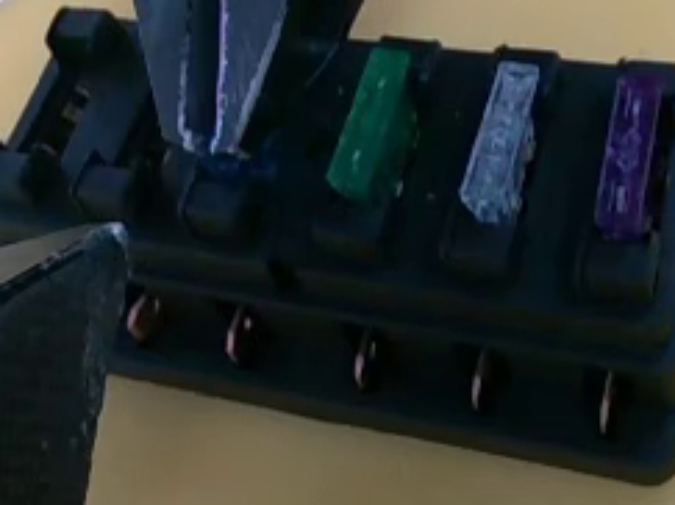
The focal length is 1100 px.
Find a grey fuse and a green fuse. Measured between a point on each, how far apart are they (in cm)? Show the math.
Grey fuse: at (501, 134), depth ≈ 13.4 cm
Green fuse: at (376, 123), depth ≈ 13.5 cm
Offset across the image ≈ 1.5 cm
Depth offset = 13.5 - 13.4 = 0.1 cm
Total distance = √(offset across the image² + depth offset²) = √(1.5² + 0.1²) = 1.5 cm
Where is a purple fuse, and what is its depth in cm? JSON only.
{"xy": [631, 140], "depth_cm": 13.0}
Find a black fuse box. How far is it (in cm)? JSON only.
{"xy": [423, 298], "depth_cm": 13.4}
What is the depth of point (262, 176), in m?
0.140
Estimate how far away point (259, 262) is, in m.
0.137
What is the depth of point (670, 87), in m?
0.133
